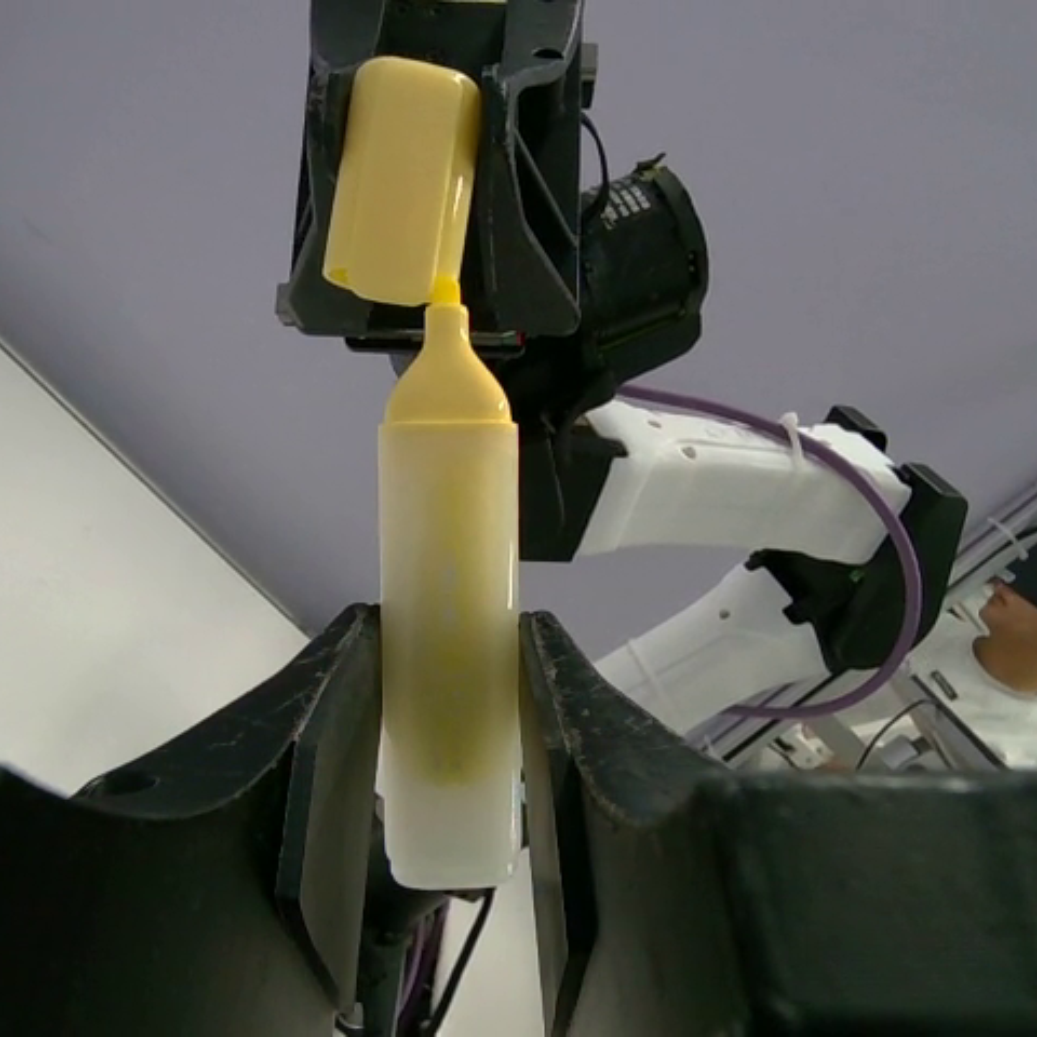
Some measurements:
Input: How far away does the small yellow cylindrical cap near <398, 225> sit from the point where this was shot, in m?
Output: Somewhere near 0.143 meters.
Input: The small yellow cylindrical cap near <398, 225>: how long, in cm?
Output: I'd say 4.1 centimeters.
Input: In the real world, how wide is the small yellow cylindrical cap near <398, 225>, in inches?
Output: I'd estimate 0.9 inches.
